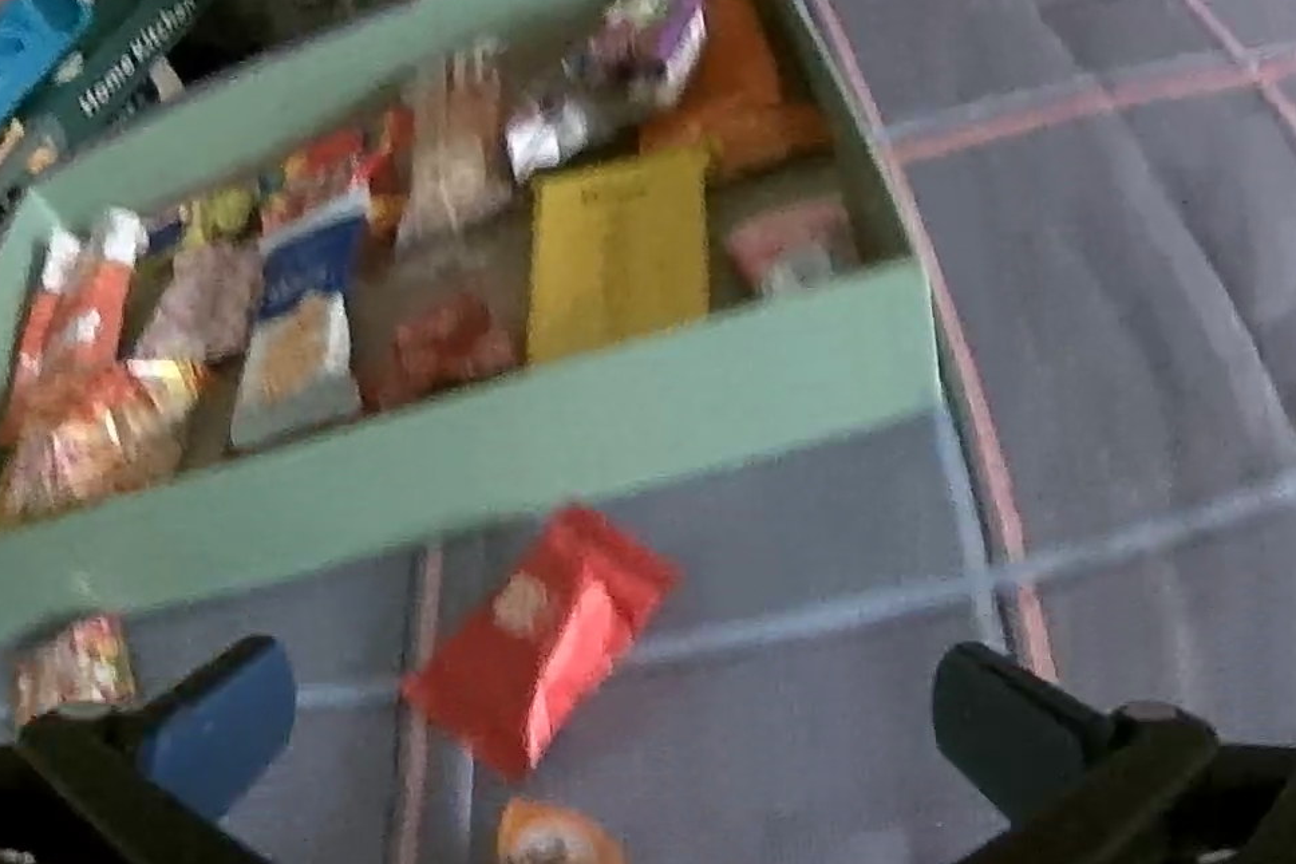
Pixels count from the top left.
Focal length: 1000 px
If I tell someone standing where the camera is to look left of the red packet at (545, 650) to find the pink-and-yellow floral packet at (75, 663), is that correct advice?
Yes.
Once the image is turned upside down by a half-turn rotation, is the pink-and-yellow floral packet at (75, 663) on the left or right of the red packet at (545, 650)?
Right.
